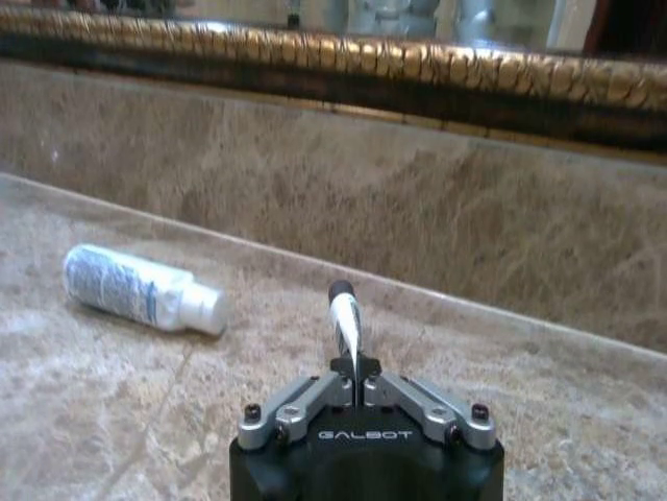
Which is the closer of the two, the slim white stick at 345,325 or pixel 122,142? Answer in a sentence. -> Of the slim white stick at 345,325 and pixel 122,142, the camera is closer to the slim white stick at 345,325.
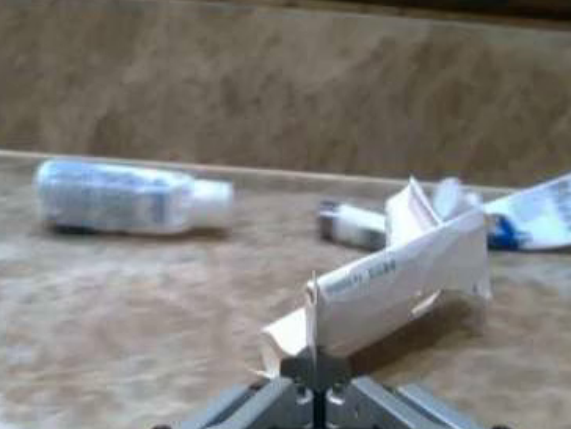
Which is the closer of the two, the crumpled packet at 394,271 or the short white tube at 129,197? Answer in a sentence. -> Of the crumpled packet at 394,271 and the short white tube at 129,197, the camera is closer to the crumpled packet.
